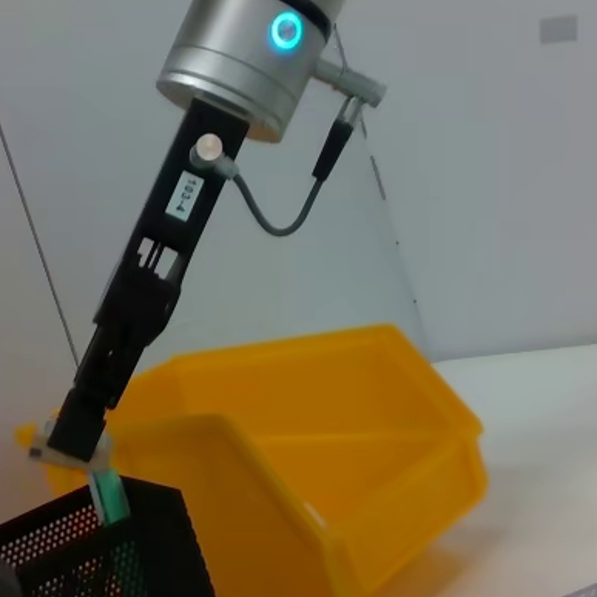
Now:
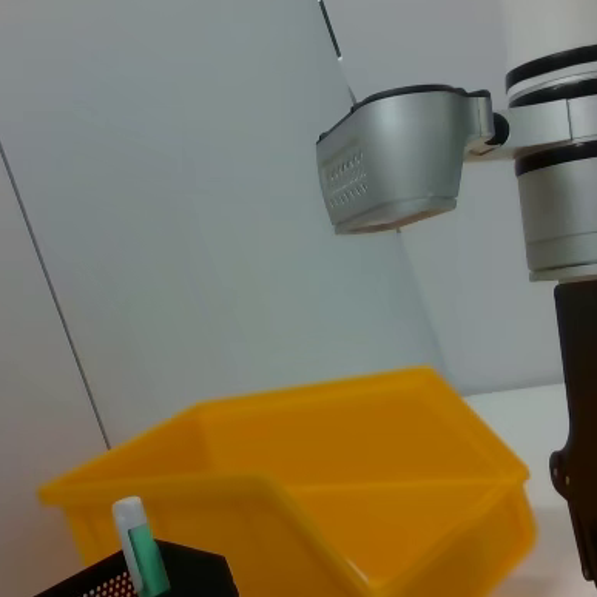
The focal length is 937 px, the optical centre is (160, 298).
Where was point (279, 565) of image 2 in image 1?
[238, 504]
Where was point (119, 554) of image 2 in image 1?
[85, 488]
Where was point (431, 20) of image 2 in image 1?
out of view
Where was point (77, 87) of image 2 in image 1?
[68, 40]
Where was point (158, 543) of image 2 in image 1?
[121, 478]
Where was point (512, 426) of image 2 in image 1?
[482, 389]
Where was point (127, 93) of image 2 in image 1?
[117, 49]
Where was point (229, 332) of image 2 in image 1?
[210, 289]
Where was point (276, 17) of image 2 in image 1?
out of view
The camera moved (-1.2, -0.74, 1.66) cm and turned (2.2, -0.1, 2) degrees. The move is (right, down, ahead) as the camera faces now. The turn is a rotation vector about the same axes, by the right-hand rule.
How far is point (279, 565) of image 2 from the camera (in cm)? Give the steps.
Match in image 1: (238, 504)
Lens distortion: small
Corrected for the turn = (238, 504) rotated by (-2.2, 0.1, -2) degrees = (248, 539)
Disparity in x = 248 - 279 = -31 px
Pixels from centre = 248 - 160 = 88 px
Depth = (focal length * move right - pixels from centre * move ahead) / disparity = (937 * (-1.2) - 88 * 1.66) / (-31) = (-1124.4 - 146.08) / (-31) = -1270.48 / (-31) = 41.0 cm
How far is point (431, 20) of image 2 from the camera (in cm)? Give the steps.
Match in image 1: out of view, so can't triangulate
Estimated depth ≈ 83.0 cm
